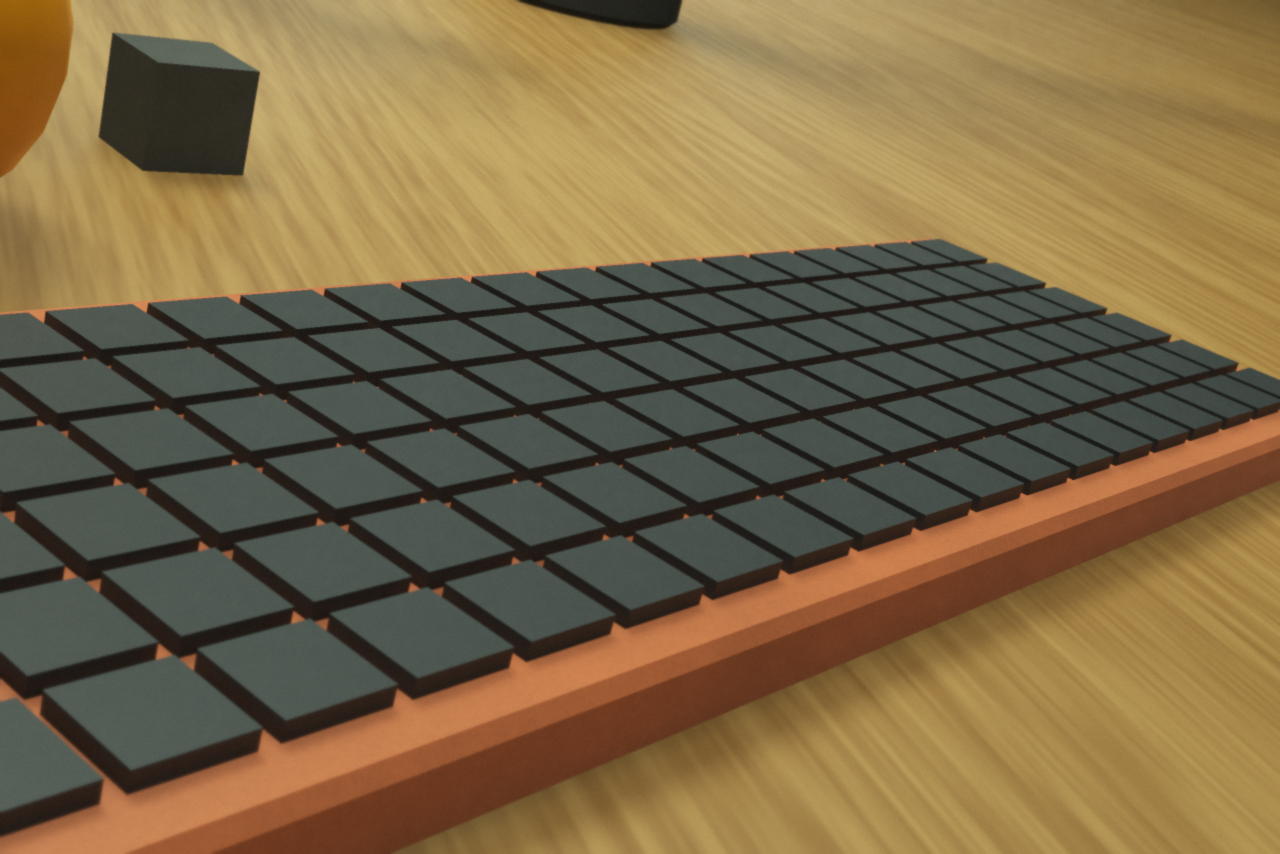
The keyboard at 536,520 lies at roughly 0.243 meters from the camera.
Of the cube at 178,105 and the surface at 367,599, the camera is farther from the cube at 178,105.
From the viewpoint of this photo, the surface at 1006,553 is 0.290 meters away.
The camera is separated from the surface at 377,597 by 0.214 meters.
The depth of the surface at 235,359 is 0.272 meters.
